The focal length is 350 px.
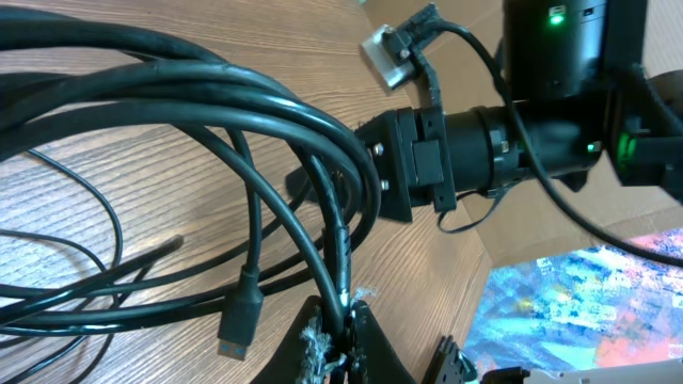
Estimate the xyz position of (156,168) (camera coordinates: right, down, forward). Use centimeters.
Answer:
(-18.6, -2.5, 34.5)

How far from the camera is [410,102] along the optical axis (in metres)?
0.92

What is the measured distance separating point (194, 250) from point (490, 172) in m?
0.28

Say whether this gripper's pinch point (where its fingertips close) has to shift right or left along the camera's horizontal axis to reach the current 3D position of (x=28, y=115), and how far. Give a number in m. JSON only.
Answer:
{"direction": "left", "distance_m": 0.058}

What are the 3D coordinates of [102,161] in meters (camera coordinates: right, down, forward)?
(-0.216, -0.028, 0.310)

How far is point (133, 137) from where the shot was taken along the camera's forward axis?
0.34 m

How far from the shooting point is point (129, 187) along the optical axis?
0.32m

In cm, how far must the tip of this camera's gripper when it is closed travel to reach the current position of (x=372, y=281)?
45.4

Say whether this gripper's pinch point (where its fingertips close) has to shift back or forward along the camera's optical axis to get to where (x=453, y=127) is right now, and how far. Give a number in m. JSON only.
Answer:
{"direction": "forward", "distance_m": 0.136}

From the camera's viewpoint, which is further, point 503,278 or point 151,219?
point 503,278

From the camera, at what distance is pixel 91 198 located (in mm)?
293

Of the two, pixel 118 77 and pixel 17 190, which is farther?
pixel 17 190

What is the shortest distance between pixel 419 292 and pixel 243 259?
36.2 centimetres

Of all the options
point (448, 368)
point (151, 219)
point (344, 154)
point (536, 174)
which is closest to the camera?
point (344, 154)

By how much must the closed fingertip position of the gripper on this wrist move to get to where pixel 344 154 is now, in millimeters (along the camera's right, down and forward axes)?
(1, -44, -4)

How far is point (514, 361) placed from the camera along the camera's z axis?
1.03 m

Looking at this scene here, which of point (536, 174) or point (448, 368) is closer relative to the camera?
point (536, 174)

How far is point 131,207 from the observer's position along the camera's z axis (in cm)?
31.5

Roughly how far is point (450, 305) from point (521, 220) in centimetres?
35.1

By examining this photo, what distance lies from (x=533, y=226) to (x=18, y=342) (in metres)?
0.95

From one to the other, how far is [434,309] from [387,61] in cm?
52.5

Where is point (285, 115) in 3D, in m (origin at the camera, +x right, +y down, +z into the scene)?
(-0.013, -0.017, 0.078)

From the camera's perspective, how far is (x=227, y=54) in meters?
0.48

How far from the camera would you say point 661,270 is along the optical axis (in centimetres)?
77.3

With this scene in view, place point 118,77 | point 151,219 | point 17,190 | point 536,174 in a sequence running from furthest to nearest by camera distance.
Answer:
point 151,219, point 17,190, point 536,174, point 118,77

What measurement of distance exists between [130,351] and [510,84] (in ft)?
1.14

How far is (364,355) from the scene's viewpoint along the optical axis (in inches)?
2.45
